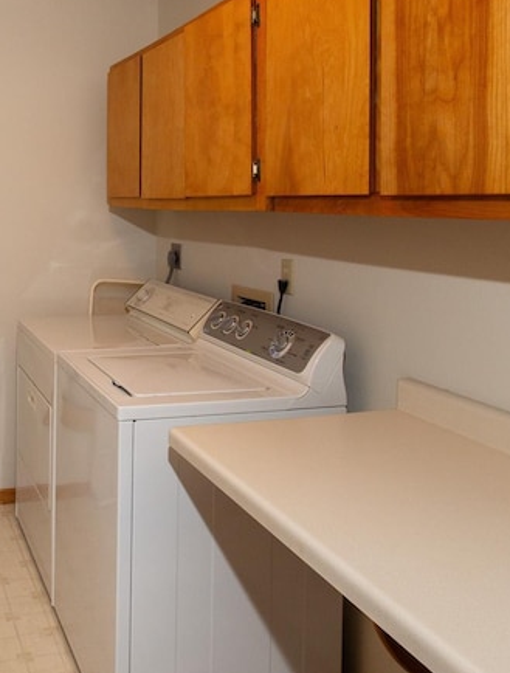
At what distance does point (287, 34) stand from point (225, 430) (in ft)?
3.07

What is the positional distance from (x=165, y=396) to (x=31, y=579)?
1.51 m

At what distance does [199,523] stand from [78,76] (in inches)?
105

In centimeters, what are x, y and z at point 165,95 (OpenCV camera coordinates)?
(-30, -80, 325)

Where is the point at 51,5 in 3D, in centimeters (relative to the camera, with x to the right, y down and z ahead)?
(-91, -149, 435)

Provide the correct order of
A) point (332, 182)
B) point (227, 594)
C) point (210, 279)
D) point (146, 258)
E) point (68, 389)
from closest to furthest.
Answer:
point (332, 182) → point (227, 594) → point (68, 389) → point (210, 279) → point (146, 258)

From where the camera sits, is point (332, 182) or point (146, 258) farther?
point (146, 258)

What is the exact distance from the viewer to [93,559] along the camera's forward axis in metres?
2.65

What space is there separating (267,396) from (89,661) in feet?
3.11

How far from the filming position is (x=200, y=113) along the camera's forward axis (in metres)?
2.88

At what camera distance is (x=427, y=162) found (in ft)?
5.79

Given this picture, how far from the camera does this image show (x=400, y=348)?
8.21ft

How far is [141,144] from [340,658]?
195 centimetres

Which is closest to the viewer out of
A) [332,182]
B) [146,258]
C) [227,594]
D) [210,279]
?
[332,182]

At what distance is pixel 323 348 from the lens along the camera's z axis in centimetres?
257

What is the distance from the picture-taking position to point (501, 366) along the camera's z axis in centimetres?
211

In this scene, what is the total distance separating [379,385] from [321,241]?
555 millimetres

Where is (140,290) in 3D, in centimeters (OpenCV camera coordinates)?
(-50, -20, 421)

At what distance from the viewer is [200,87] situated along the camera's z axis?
2.87m

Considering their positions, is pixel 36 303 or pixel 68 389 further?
pixel 36 303

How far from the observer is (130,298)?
420 cm

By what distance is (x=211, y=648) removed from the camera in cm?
250

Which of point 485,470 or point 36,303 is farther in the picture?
point 36,303
